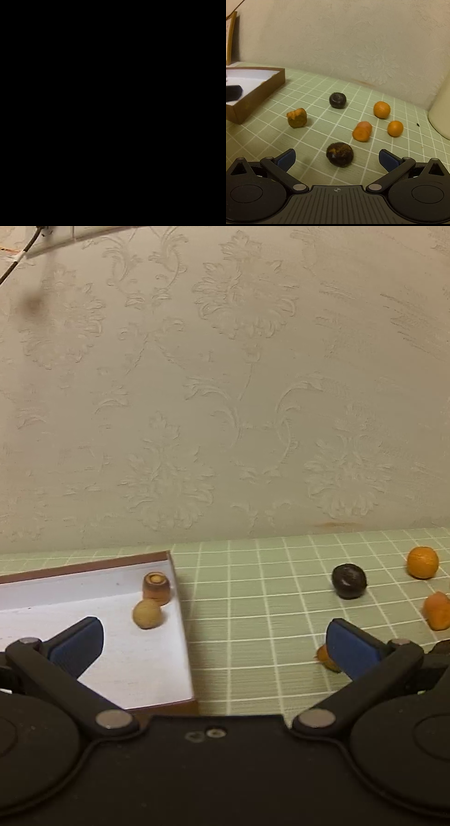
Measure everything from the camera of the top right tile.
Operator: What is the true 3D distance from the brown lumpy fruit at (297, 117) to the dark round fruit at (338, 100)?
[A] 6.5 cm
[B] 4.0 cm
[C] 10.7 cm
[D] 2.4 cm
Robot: C
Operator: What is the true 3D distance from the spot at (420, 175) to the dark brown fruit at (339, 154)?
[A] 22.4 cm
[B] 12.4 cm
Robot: B
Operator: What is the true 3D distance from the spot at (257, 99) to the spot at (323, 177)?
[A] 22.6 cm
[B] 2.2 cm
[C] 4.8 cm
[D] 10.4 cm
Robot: A
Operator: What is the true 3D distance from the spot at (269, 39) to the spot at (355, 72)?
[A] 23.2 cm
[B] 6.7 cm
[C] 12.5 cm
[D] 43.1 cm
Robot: D
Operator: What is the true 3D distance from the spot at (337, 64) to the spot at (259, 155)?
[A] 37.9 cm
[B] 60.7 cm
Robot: A
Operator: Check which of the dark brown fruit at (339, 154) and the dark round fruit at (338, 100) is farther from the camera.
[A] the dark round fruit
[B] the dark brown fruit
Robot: A
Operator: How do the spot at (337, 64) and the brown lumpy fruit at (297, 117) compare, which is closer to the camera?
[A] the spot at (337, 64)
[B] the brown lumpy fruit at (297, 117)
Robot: B
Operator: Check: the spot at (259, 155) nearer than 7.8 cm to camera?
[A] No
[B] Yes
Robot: A
